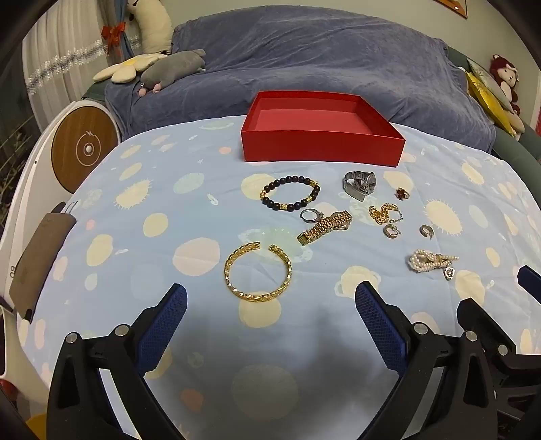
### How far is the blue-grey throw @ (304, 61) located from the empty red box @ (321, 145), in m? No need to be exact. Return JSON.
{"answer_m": 1.02}

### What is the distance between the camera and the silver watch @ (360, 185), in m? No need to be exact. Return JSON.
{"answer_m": 0.24}

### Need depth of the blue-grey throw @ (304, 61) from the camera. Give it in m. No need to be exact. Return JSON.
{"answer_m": 0.89}

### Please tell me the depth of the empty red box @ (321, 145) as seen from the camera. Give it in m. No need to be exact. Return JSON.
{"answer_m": 0.27}

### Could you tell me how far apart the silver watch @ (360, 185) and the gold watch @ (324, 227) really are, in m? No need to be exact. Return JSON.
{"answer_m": 0.09}

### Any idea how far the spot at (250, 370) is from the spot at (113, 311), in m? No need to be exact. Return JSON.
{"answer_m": 0.15}

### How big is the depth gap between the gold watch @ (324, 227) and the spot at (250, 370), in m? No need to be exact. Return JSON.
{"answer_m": 0.08}

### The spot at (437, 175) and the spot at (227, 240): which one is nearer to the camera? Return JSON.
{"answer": "spot at (227, 240)"}

